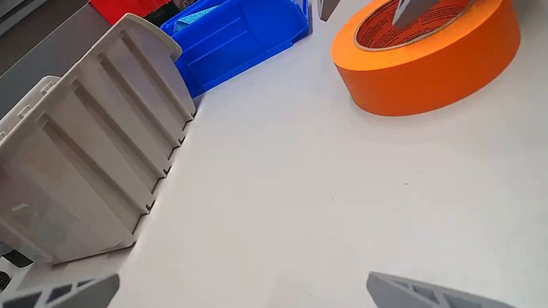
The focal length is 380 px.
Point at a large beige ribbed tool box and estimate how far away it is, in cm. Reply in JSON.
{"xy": [61, 181], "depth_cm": 26.1}
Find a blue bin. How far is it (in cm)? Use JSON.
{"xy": [253, 21], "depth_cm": 39.1}
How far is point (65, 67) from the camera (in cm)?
57.6
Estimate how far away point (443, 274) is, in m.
0.15
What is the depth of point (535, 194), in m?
0.15
